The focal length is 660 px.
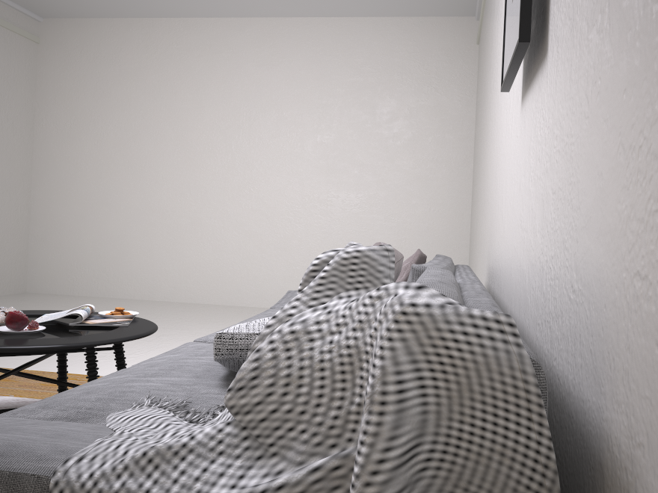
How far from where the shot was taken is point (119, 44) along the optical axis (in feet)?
25.0

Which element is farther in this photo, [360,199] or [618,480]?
[360,199]

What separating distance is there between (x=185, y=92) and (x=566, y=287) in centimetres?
686

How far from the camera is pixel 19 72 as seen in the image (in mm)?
7505

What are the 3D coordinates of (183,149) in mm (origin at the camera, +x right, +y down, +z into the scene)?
(-1639, -1093, 7500)

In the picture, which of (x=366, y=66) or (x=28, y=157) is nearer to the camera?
(x=366, y=66)

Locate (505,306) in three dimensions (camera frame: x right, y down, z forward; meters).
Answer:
(0.65, 0.22, 2.41)

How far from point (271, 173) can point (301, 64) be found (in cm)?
124

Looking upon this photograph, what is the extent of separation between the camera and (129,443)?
1029mm

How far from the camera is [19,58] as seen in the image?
7491 millimetres

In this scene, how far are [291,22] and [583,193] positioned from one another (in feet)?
21.9

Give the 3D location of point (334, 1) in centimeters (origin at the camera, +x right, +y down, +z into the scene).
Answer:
(6, -249, 668)

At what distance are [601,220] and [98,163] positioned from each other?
745 cm

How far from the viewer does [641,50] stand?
0.77m

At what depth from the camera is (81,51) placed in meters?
7.71

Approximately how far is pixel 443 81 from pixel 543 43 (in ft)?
18.0

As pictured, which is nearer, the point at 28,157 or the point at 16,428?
the point at 16,428

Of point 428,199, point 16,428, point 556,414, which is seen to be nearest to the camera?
point 16,428

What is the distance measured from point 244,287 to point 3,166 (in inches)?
116

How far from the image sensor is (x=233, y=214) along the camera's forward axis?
740cm

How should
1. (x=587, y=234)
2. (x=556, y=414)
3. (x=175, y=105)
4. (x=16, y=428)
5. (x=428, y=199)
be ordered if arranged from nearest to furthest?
(x=587, y=234), (x=16, y=428), (x=556, y=414), (x=428, y=199), (x=175, y=105)

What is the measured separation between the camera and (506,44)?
206 cm

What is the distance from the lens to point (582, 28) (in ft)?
3.80
